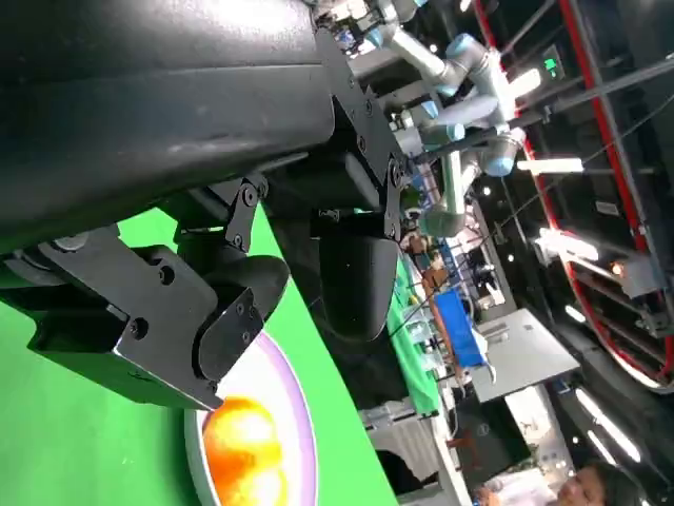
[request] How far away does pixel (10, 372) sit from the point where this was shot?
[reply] About 0.20 meters.
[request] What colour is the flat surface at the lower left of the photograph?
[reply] The surface is bright green.
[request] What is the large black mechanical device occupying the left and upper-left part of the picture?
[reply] A robotic gripper
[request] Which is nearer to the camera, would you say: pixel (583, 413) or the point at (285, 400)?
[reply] The point at (285, 400).
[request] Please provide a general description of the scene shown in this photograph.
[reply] A black robotic gripper extends over a bright green surface, on which a pale round container holds something orange and yellow. Behind it is a cluttered indoor workspace, seen at a steep tilt, with light-coloured robot arms, overhead lights and assorted equipment.
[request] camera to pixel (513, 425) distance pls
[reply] About 1.44 meters.
